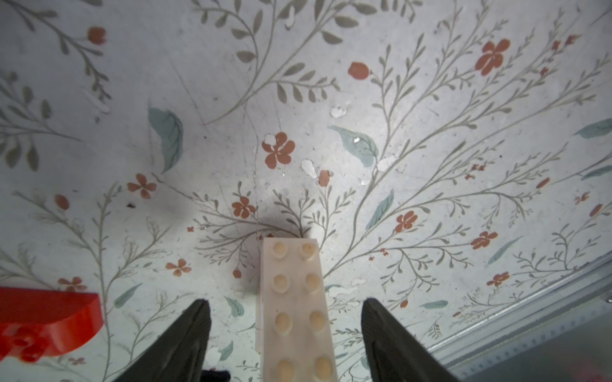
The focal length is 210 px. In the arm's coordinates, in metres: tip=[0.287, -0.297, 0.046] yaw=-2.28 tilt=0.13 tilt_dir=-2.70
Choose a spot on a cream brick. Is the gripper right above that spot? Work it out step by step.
Cream brick: at (294, 307)
Where the gripper would land: (291, 311)
Error right in the picture ~ 0.002 m
Error up in the picture ~ -0.004 m
Picture right, in the arm's axes = (cos(yaw), sin(yaw)) = (cos(-2.28), sin(-2.28)) = (-0.651, -0.759)
Picture up, in the arm's axes = (-sin(yaw), cos(yaw)) = (0.759, -0.651)
Move = error right * picture right + error up * picture up = 0.002 * (-0.651, -0.759) + (-0.004) * (0.759, -0.651) = (-0.004, 0.001) m
Goal = tip + move = (0.287, -0.297) + (-0.004, 0.001) = (0.283, -0.296) m
Distance to move = sqrt((-0.004)**2 + 0.001**2) = 0.004 m
Lined up (within 0.02 m)? 0.004 < 0.02, so yes
